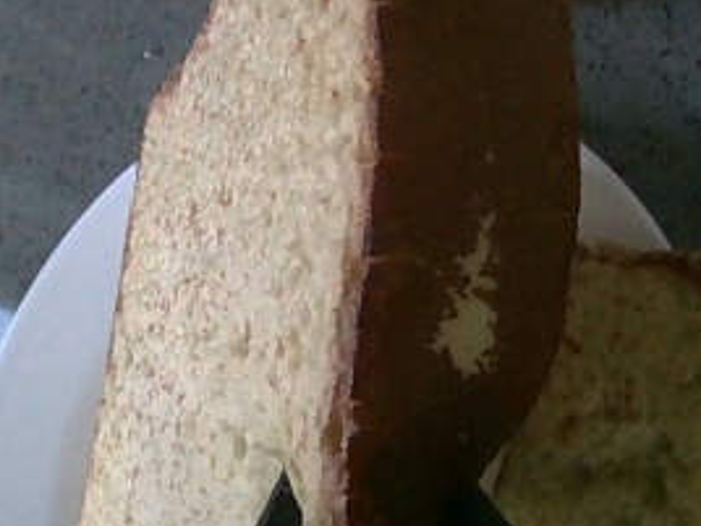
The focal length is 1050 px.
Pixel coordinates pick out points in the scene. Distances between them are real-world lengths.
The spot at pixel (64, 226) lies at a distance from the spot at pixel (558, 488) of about 0.229m.
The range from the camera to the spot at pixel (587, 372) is 0.157m.
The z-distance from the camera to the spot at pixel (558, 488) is 0.150m.
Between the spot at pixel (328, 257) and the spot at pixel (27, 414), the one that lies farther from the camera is the spot at pixel (27, 414).
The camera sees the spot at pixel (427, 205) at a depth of 0.083m.
